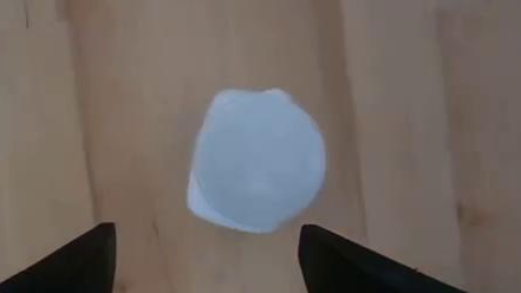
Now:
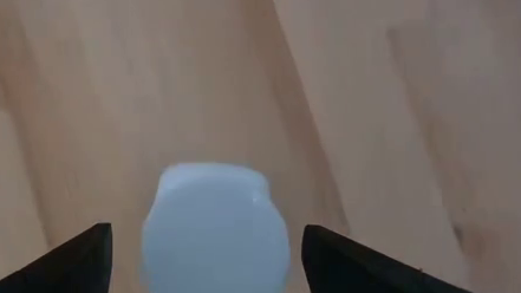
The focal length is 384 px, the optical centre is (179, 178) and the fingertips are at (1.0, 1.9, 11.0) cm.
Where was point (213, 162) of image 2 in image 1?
[253, 89]
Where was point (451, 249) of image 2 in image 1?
[450, 224]
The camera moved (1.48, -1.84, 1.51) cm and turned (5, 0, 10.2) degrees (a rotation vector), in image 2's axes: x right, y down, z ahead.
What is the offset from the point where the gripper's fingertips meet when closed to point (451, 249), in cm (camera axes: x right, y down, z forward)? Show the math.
In image 1: (450, 224)
Lens distortion: small
Corrected for the turn = (450, 224) rotated by (-5, 0, -10.2) degrees = (459, 209)
Parallax in y = 209 − 249 = -40 px
Pixels from centre = 209 − 178 = 31 px
Depth = (focal length × move down − pixels from centre × move ahead) ÷ parallax = (384 × (-1.84) − 31 × 1.51) ÷ (-40) = (-706.56 − 46.81) ÷ (-40) = -753.37 ÷ (-40) = 18.8 cm
Right of the camera ≈ 13.5 cm
Down from the camera ≈ 3.6 cm
From the fingertips = (right, down, depth) − fingertips = (13.5, 3.6, 18.8) − (1.0, 1.9, 11.0) = (12.5, 1.7, 7.8) cm
Between the fingers? no
